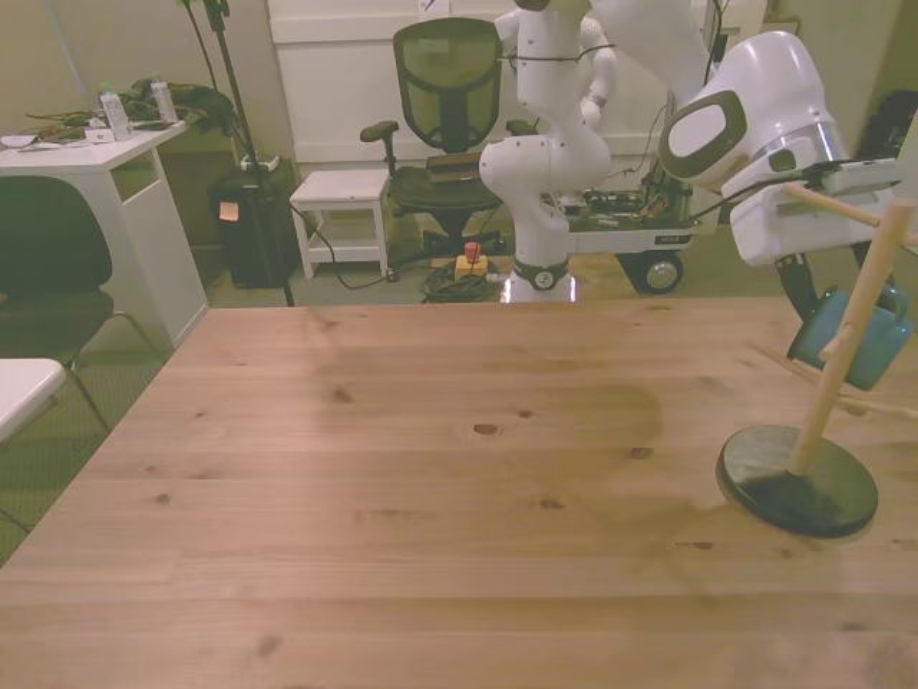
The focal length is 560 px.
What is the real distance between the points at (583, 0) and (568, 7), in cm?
2.3
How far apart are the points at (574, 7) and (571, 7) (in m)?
0.005
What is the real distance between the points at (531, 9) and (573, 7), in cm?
6.8
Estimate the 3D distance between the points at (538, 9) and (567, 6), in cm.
4.6
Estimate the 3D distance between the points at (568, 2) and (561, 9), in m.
0.02
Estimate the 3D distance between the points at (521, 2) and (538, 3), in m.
0.03
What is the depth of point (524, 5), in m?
0.85
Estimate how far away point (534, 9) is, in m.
0.86
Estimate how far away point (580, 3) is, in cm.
86.3
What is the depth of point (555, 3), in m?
0.85
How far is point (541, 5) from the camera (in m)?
0.85
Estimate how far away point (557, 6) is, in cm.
86.1
